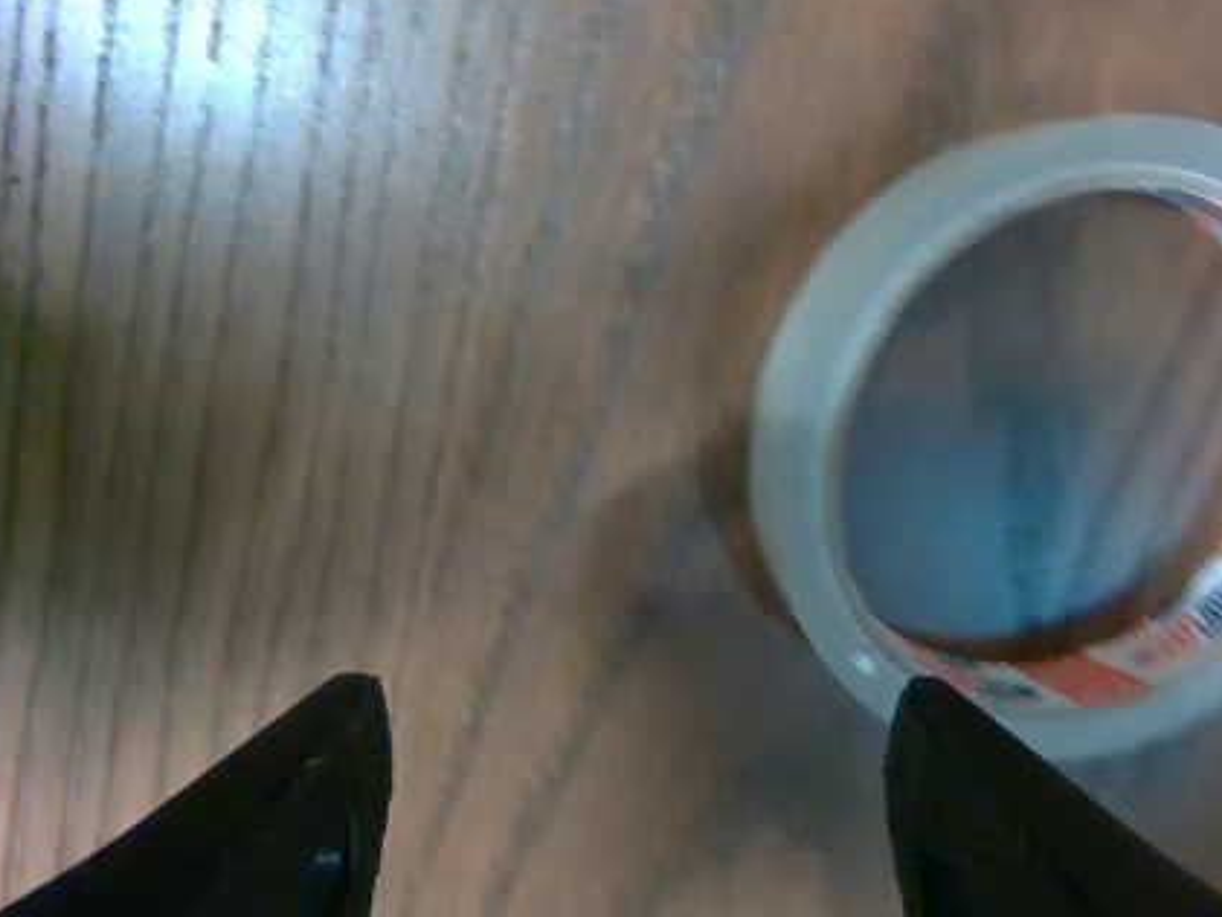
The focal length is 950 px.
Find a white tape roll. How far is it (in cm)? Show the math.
Pixel: (1098, 700)
Edge pixels: (1078, 123), (1078, 755)
Span in pixels = 755 - 123 = 632 px
Real span ≈ 9.2 cm
Distance = focal length · real span / span in pixels = 950 · 9.2 / 632 = 13.8 cm
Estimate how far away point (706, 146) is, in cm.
12.8
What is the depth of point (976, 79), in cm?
13.0
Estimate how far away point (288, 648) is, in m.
0.14
